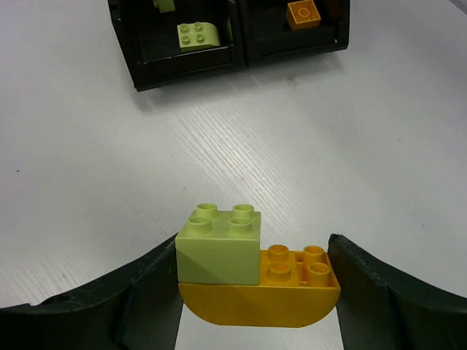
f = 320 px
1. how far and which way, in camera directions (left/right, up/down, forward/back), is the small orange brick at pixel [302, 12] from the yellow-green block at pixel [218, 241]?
right 6.8 cm, up 23.6 cm, forward 26.5 cm
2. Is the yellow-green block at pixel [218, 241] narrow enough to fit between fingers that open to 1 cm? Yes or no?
no
